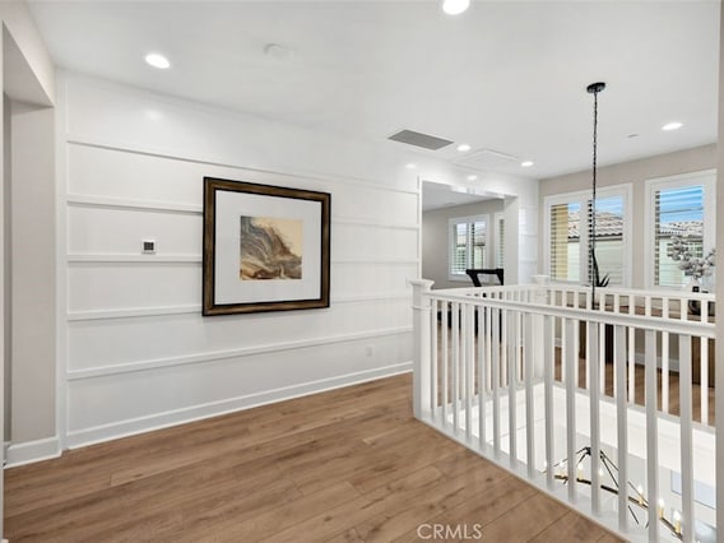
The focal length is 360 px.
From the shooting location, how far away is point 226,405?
309 cm

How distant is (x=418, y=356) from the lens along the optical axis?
9.45ft

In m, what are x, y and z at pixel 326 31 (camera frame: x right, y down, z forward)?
(-0.19, -1.35, 2.05)

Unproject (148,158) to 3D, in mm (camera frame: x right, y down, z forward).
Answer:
(-1591, -844, 2771)

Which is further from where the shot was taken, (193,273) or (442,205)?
(442,205)

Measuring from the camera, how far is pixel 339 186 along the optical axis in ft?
11.9

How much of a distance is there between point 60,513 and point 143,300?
4.38ft

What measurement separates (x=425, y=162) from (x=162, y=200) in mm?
2817

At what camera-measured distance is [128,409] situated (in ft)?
8.98

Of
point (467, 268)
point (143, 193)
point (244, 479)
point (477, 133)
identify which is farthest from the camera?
point (467, 268)

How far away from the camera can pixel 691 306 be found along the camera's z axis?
3.88 m

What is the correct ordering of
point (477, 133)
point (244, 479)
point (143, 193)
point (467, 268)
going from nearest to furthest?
point (244, 479)
point (143, 193)
point (477, 133)
point (467, 268)

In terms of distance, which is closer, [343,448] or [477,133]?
[343,448]

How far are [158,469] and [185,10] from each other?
263 centimetres

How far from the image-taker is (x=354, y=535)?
1.70 m

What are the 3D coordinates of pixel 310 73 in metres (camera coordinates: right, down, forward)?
(-0.35, -1.35, 2.49)

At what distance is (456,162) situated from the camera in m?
4.48

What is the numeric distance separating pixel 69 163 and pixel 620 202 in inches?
227

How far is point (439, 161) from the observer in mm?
4409

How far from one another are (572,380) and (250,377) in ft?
8.18

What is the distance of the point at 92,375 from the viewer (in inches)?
103

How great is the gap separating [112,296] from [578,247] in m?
5.47

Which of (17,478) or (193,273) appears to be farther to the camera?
(193,273)
